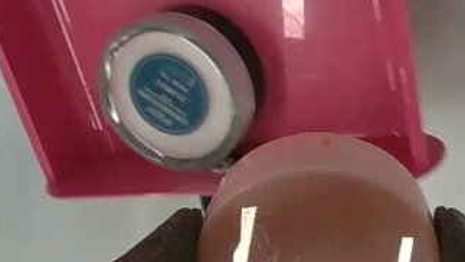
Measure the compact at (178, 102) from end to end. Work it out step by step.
Physical span ≈ 6.4 cm
Opposite edges: (178, 12), (178, 169)
Apparent span = 169 - 12 = 157 px
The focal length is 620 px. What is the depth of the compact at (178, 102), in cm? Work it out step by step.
Distance from the camera = focal length × physical span / apparent span = 620 × 6.4 / 157 = 25.3 cm
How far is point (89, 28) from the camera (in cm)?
26.8
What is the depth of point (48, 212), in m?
0.368
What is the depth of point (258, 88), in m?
0.246
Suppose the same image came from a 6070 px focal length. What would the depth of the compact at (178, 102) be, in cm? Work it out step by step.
Distance from the camera = focal length × physical span / apparent span = 6070 × 6.4 / 157 = 247.4 cm
